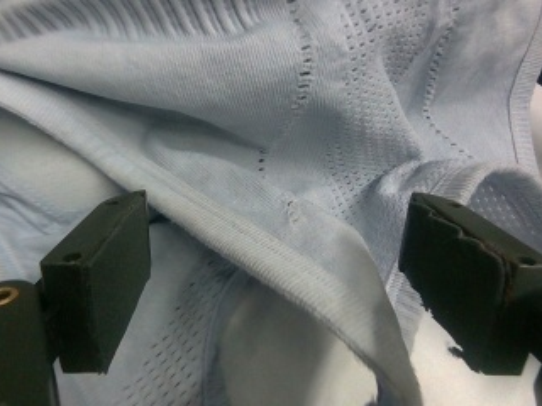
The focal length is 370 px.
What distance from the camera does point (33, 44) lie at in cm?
11.2

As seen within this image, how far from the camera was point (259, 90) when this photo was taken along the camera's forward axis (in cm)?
12.6

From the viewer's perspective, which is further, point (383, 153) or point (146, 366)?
point (383, 153)

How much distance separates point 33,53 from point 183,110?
5.0 centimetres

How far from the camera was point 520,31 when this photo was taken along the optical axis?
0.606ft

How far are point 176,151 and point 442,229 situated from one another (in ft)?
0.330

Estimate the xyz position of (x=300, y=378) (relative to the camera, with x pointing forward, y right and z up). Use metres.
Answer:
(0.115, 0.009, -0.054)

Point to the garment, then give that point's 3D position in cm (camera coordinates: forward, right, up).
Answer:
[356,102], at (14.7, 3.3, 3.9)

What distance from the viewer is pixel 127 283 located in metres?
0.079

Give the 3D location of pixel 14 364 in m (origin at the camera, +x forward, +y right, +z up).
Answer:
(0.046, -0.034, -0.022)

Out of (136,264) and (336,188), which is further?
(336,188)

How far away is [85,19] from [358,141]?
4.45 inches

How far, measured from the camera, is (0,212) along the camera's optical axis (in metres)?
0.110

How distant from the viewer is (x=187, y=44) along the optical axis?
0.366ft

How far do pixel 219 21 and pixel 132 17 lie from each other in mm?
27

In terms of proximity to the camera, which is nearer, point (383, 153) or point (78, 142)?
point (78, 142)

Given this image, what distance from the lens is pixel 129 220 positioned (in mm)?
80

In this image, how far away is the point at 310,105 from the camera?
14.0 cm
